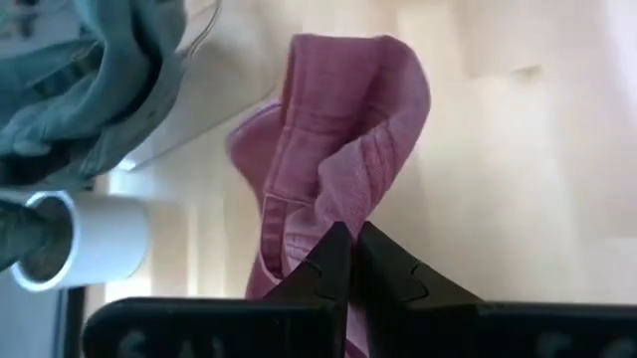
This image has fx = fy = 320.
### Depth to pixel column 486, row 56, please. Measure in centimetres. A rough figure will do. Leave out the unit.
26

### quick q: the white pot seen at column 85, row 244 under 53 cm from the cam?
Yes.

### Let me know the depth of pixel column 353, row 85. Measure in centimetres. A rough figure will do. Leave out the unit.
13

